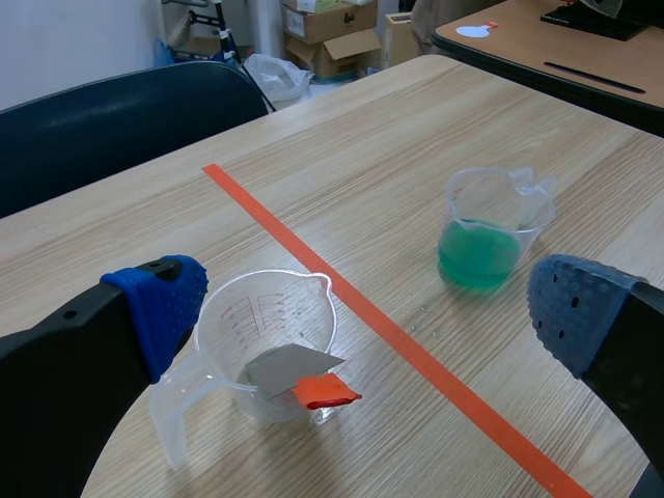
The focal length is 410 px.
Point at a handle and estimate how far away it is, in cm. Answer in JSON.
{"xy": [190, 381], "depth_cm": 25.1}
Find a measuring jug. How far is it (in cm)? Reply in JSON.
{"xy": [266, 310], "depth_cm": 32.2}
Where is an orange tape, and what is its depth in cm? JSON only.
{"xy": [482, 415], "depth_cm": 31.4}
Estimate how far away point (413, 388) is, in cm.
32.9
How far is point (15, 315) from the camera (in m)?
0.380
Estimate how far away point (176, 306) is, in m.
0.100
